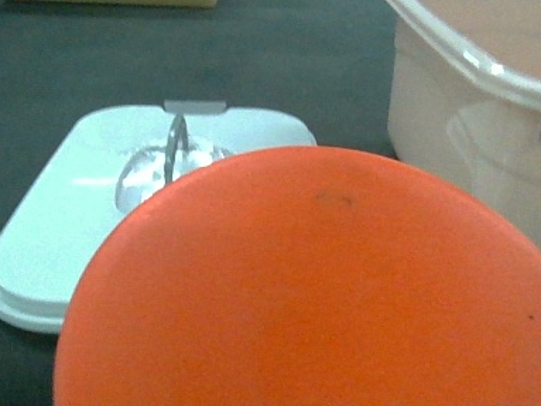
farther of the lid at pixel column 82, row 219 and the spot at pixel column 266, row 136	spot at pixel column 266, row 136
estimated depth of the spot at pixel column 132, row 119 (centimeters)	57.7
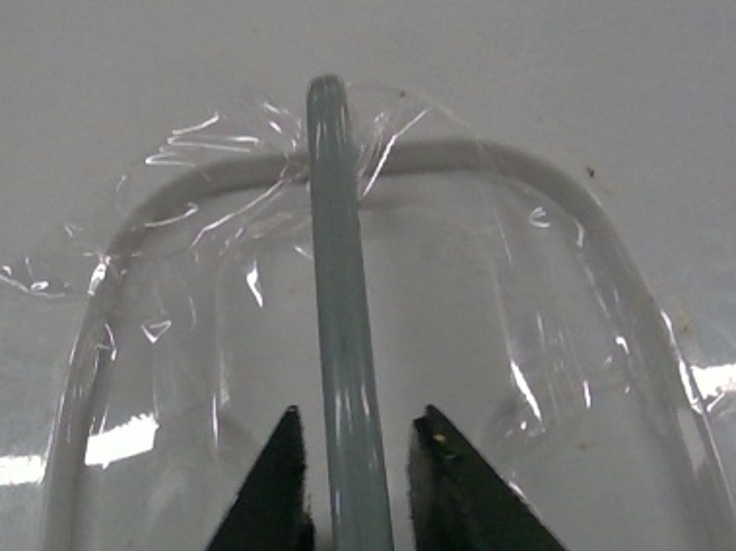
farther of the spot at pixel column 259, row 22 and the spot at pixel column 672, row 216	spot at pixel column 259, row 22
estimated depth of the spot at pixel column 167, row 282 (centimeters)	13.2
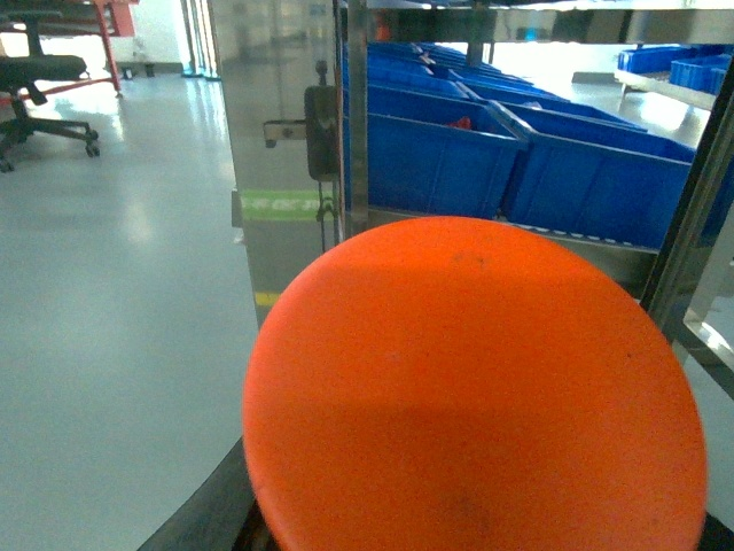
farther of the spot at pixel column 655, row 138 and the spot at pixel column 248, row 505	spot at pixel column 655, row 138
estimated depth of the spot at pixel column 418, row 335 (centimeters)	7.4
